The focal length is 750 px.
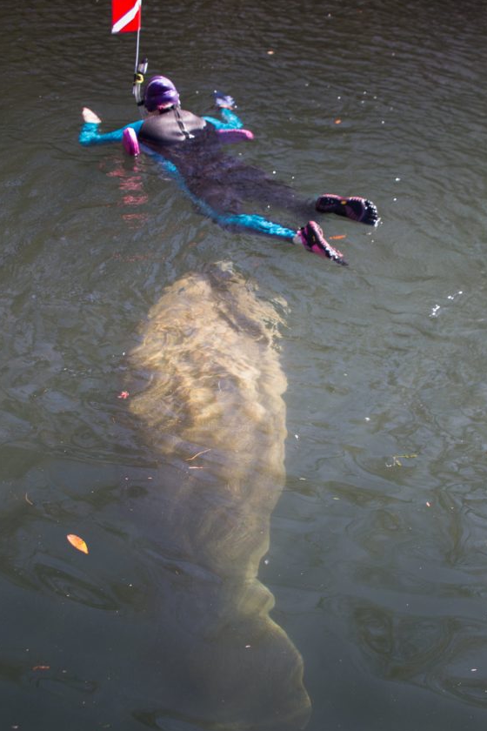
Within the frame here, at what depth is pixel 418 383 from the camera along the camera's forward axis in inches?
188

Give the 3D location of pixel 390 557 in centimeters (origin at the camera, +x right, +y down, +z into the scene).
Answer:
(71, 92, 360)

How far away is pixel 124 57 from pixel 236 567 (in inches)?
321

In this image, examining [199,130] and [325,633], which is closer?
[325,633]

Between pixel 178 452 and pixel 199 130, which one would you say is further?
pixel 199 130

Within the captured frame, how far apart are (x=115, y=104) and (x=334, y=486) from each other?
20.1 ft

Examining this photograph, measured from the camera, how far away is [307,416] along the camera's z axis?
456cm

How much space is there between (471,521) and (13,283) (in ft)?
12.4

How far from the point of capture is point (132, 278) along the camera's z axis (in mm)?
5871

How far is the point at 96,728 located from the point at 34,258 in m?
4.09

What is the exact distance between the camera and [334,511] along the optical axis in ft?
12.7

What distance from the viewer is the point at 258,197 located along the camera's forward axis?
253 inches

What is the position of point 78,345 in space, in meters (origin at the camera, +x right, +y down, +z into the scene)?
(-1.12, -0.13, 5.12)

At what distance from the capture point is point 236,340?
17.1 feet

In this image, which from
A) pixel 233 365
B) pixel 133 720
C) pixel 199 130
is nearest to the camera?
pixel 133 720

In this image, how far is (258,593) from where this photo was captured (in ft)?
11.1

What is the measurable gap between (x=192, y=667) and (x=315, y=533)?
970 millimetres

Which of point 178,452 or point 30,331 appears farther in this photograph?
point 30,331

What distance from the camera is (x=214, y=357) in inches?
199

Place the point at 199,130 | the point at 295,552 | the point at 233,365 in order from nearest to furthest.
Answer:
the point at 295,552 → the point at 233,365 → the point at 199,130

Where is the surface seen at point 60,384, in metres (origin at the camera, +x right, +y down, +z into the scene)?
(-1.16, 0.12, 4.77)

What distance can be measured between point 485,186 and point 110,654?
5533 millimetres

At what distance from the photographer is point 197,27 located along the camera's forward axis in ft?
35.6
